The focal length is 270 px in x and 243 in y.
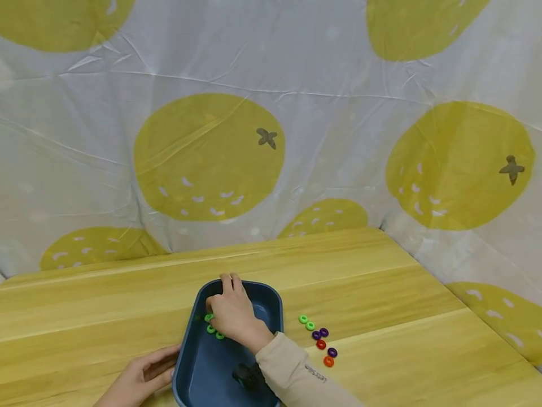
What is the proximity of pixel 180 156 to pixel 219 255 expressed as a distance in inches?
12.52

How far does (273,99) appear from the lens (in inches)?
20.85

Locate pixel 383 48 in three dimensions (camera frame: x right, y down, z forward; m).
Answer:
(0.220, -0.339, 0.553)

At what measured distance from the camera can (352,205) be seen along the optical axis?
79.1cm

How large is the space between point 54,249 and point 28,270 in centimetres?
9.0

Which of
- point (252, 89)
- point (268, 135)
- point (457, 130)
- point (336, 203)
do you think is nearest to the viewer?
point (252, 89)

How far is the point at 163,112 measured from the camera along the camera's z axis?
448mm

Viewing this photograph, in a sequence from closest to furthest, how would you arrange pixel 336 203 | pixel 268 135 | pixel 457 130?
pixel 268 135 → pixel 457 130 → pixel 336 203

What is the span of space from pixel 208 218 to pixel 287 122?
304 millimetres

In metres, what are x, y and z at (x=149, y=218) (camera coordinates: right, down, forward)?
(-0.278, 0.037, 0.583)

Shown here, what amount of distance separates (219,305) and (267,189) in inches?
12.65

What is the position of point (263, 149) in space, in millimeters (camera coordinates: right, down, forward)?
(-17, -130, 583)

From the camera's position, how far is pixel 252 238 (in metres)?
0.741

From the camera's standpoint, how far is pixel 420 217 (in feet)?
2.481

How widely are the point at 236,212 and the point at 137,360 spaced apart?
384mm

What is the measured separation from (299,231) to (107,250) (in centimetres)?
50.3

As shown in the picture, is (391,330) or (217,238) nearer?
(391,330)

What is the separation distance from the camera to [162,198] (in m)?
0.552

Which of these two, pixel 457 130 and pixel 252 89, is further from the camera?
pixel 457 130

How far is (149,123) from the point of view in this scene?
1.466 feet

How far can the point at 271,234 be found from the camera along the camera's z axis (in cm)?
75.5

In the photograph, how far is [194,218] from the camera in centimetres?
62.0

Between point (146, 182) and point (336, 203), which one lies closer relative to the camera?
point (146, 182)
